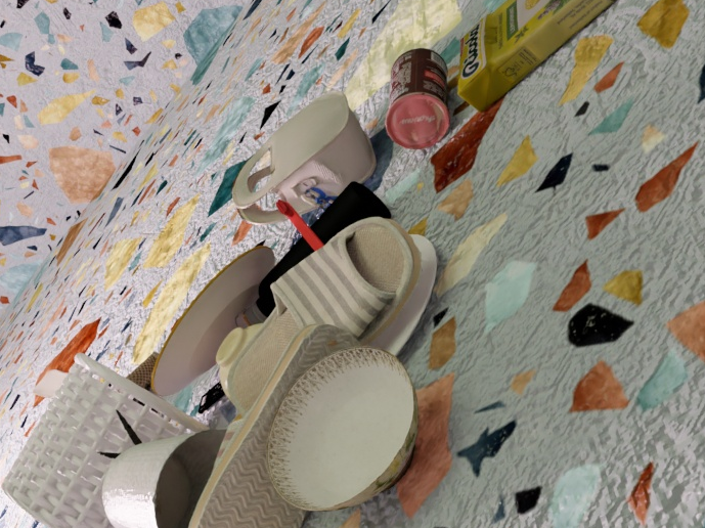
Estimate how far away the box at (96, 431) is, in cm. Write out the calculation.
Edges: (108, 366), (44, 492)
Real span across the view ≈ 20.0 cm
Span in the image = √((108 - 44)² + (492 - 366)²) = 141 px
Focal length ≈ 940 px
Depth = focal length × real span / span in the image = 940 × 20.0 / 141 = 133.3 cm
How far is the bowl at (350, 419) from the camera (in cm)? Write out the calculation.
Edges: (341, 349), (341, 509)
Real span across the view ≈ 13.1 cm
Span in the image = 509 - 349 = 160 px
Depth = focal length × real span / span in the image = 940 × 13.1 / 160 = 77.0 cm
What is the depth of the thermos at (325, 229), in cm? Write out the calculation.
Edges: (254, 304), (382, 201)
Real span across the view ≈ 19.4 cm
Span in the image = √((382 - 254)² + (304 - 201)²) = 164 px
Depth = focal length × real span / span in the image = 940 × 19.4 / 164 = 111.2 cm
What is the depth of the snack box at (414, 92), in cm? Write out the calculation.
Edges: (418, 48), (418, 149)
Real span across the view ≈ 11.9 cm
Span in the image = 149 - 48 = 101 px
Depth = focal length × real span / span in the image = 940 × 11.9 / 101 = 110.8 cm
